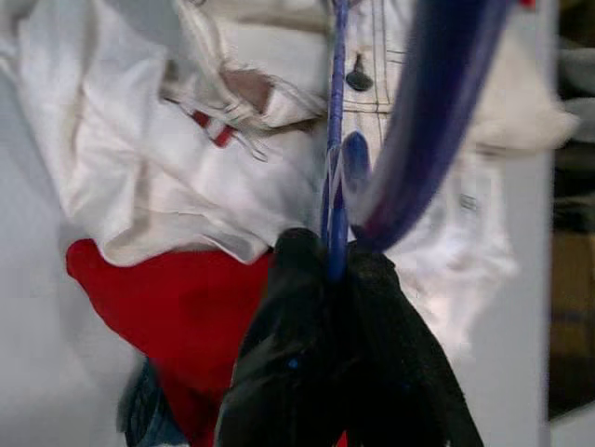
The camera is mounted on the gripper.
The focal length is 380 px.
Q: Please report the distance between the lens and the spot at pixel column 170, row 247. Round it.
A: Approximately 24 cm
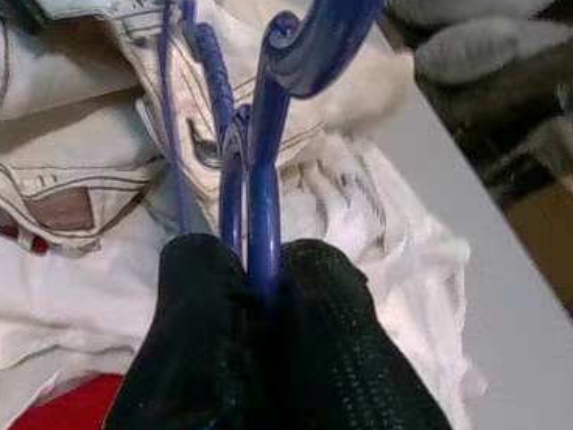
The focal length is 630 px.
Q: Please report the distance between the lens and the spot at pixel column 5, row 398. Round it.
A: Approximately 28 cm
